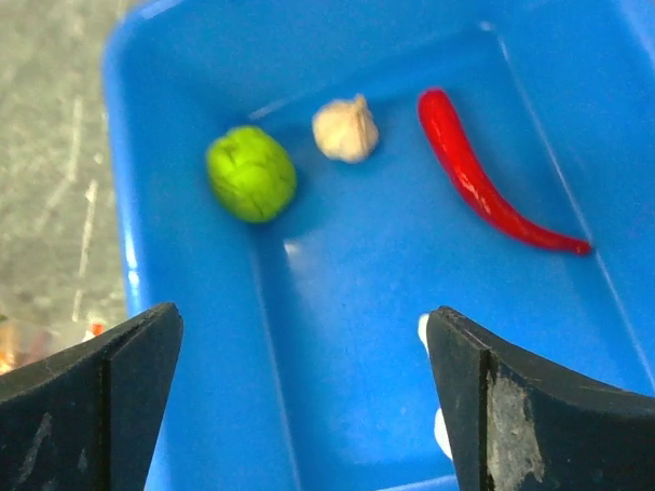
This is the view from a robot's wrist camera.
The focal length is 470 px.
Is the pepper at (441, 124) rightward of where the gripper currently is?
Yes.
